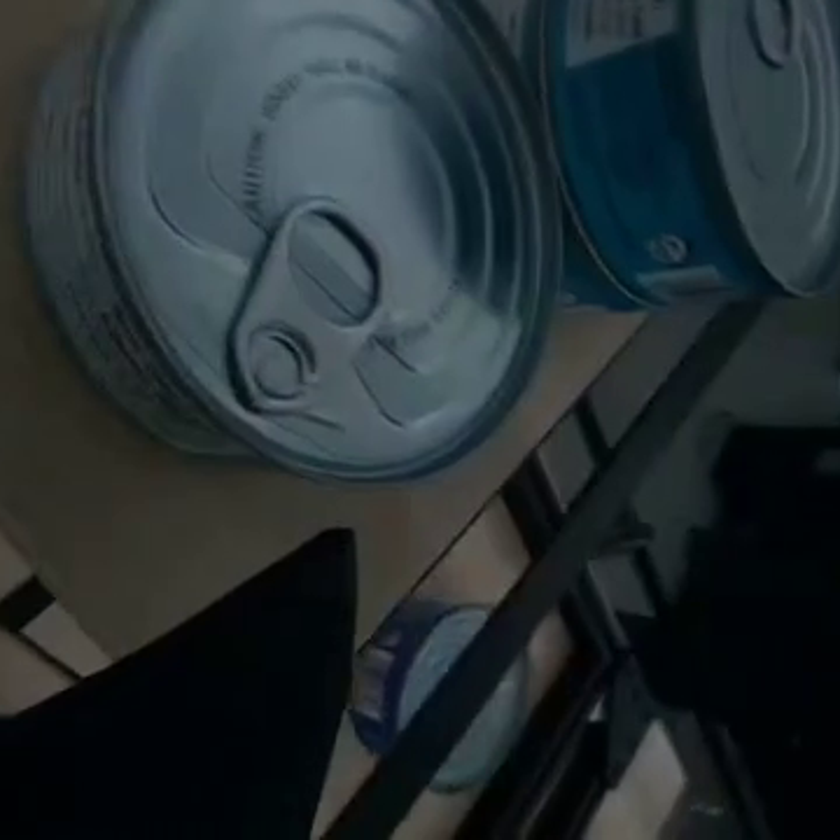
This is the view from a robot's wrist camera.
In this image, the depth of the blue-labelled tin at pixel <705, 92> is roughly twelve centimetres.
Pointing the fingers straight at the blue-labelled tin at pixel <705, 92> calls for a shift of three centimetres to the right and six centimetres up.
